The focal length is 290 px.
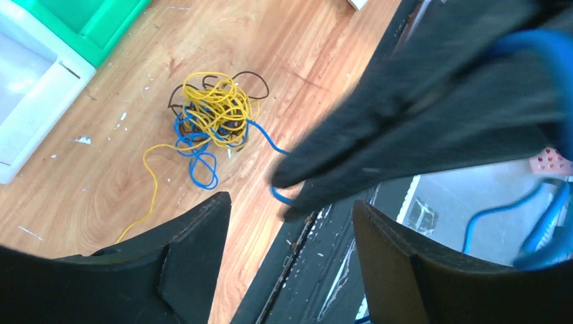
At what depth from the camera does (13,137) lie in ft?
0.746

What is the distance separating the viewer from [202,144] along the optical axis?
1.029 ft

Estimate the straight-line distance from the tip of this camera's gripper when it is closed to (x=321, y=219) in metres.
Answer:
0.243

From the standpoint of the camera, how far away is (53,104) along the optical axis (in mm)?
244

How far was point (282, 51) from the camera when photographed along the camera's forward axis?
0.375m

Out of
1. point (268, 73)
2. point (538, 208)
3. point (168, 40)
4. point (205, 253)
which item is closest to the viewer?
point (205, 253)

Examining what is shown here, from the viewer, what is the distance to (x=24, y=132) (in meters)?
0.232

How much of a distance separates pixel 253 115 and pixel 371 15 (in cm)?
25.5

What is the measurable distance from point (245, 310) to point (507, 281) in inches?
13.47

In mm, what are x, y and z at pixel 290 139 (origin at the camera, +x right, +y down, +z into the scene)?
(-1, -33, 373)

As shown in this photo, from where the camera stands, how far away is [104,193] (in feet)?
0.933

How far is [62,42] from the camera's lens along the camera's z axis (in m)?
0.233

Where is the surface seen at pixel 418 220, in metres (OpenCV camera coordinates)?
(0.196, 0.085, 0.448)

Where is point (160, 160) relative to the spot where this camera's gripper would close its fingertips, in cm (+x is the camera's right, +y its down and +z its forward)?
(-13.8, -2.3, 15.8)

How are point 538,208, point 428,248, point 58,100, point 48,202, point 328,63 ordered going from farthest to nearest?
point 538,208
point 328,63
point 48,202
point 58,100
point 428,248

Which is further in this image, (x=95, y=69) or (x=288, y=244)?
(x=288, y=244)

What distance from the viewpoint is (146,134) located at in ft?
0.996

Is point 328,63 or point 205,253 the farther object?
point 328,63

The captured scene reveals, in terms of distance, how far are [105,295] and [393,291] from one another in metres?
0.074

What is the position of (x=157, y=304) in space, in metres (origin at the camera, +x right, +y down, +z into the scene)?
(-0.033, 0.034, 0.072)

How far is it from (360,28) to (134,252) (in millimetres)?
448

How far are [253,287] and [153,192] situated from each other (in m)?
0.158

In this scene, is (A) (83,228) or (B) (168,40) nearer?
(A) (83,228)

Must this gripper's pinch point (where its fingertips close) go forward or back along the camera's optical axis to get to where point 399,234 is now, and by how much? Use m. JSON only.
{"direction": "back", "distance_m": 0.055}

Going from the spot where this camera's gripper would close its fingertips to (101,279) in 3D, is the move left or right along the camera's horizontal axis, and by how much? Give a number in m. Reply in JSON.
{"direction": "left", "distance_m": 0.032}

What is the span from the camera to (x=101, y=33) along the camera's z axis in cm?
25.7

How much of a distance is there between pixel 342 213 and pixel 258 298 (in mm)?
151
